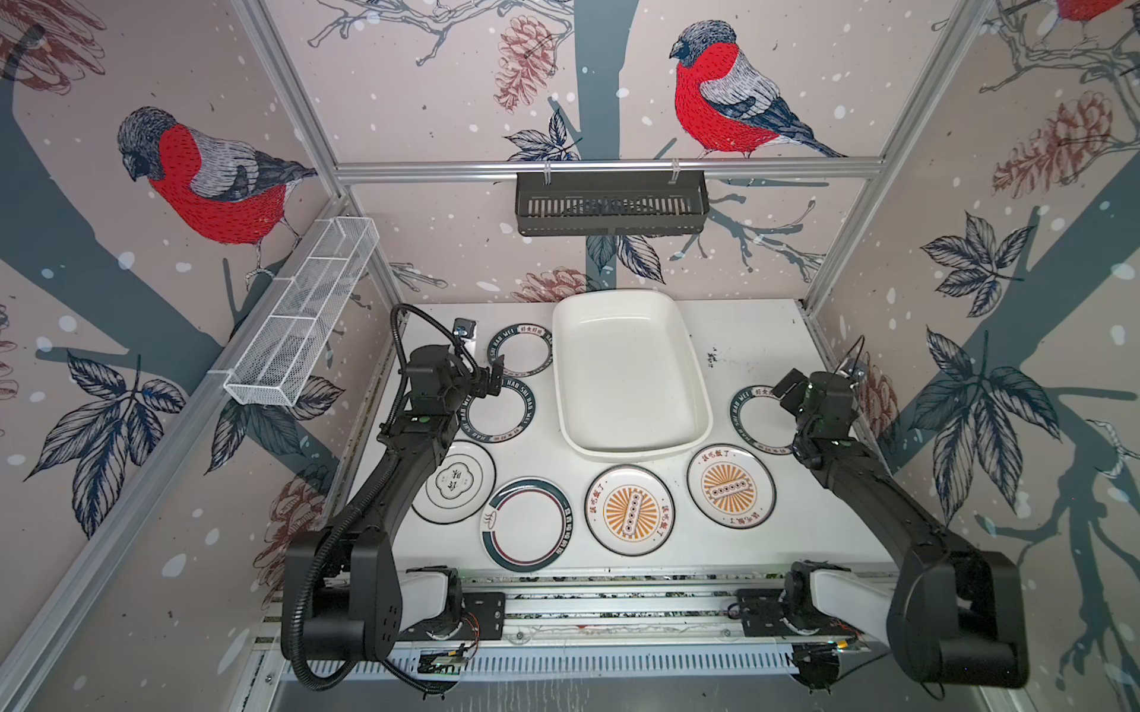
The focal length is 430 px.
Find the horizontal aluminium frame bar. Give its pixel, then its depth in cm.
(669, 170), 92.2 cm
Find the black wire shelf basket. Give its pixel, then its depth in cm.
(571, 203), 95.7 cm
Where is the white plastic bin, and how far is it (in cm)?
(631, 383), 105.3 cm
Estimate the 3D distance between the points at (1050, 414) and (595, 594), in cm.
74.8
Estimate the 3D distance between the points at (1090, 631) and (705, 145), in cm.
98.4
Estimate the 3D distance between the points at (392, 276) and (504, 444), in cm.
60.0
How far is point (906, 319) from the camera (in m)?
0.884
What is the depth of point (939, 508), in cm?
81.9
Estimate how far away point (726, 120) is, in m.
0.895
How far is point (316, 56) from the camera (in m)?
0.785
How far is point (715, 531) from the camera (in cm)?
83.7
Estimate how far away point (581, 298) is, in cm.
112.5
